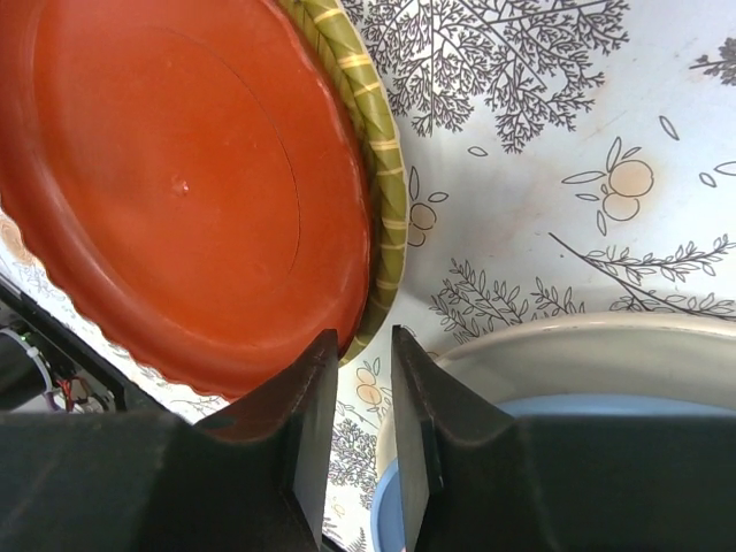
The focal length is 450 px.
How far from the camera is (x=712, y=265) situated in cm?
11.4

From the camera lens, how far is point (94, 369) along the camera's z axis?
35.0 cm

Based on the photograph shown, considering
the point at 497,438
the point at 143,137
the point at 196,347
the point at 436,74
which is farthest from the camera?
the point at 196,347

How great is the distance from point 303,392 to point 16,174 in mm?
179

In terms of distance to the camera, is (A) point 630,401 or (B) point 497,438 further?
(A) point 630,401

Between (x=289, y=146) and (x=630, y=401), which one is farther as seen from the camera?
(x=289, y=146)

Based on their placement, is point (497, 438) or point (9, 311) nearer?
point (497, 438)

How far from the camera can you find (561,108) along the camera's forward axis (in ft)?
0.380

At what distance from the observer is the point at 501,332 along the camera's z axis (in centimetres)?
13.9

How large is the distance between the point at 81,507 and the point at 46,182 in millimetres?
214

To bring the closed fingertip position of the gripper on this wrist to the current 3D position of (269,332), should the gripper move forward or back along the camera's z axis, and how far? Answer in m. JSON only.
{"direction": "forward", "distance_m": 0.029}

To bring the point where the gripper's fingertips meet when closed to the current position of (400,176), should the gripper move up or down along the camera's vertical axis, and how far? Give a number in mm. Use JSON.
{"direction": "up", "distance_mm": 48}

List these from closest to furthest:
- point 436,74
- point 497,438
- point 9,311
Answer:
point 497,438 → point 436,74 → point 9,311

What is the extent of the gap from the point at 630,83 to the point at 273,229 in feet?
0.367

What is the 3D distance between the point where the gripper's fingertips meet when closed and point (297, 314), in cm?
3.2

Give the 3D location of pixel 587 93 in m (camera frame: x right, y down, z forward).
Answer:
(0.055, -0.047, 0.112)

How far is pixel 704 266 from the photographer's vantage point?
0.115 m

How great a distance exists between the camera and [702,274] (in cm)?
11.6

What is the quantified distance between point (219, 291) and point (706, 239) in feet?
0.538

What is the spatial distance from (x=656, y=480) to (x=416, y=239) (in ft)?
0.417

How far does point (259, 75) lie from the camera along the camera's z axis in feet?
0.422

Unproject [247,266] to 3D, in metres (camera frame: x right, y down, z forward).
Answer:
(-0.046, -0.006, 0.171)

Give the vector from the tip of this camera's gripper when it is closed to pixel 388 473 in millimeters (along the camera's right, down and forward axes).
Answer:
(8, 49, 10)

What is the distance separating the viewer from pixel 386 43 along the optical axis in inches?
5.14

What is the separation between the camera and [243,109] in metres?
0.140

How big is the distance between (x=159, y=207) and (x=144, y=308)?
2.11 inches

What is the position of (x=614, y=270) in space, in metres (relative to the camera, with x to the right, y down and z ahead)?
(0.070, -0.003, 0.127)
